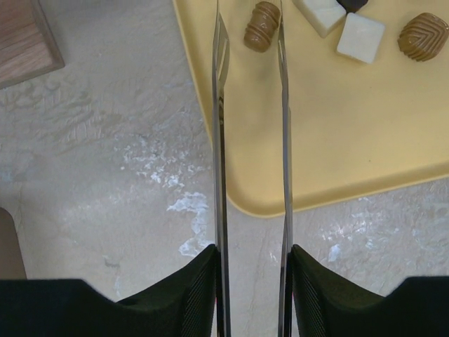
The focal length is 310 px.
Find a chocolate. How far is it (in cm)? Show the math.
Position in the image: (426, 31)
Endpoints: (405, 26), (442, 48)
Apparent size = √((442 − 405)² + (48 − 26)²) = 43 px
Physical size ≈ 2.9 cm
Depth = focal length × physical size ÷ apparent size = 310 × 2.9 ÷ 43 = 20.9 cm
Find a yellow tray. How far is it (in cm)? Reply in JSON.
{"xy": [403, 122], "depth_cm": 23.3}
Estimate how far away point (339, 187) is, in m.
0.242
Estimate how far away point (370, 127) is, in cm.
23.4
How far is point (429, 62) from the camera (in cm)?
22.6
